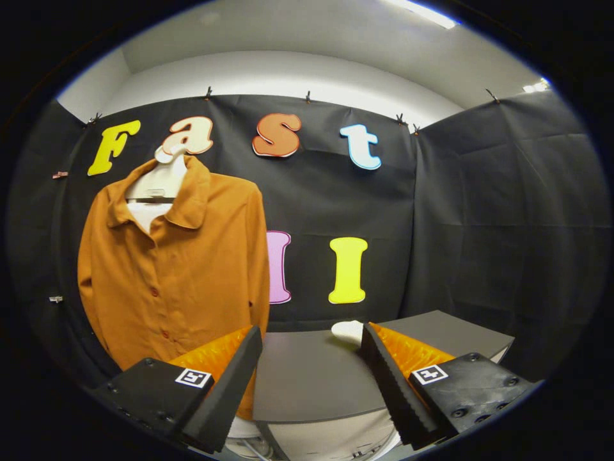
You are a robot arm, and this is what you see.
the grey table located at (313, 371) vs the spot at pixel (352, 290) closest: The grey table located at (313, 371)
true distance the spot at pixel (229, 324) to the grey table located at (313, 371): 175 millimetres
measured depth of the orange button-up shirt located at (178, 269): 307 millimetres
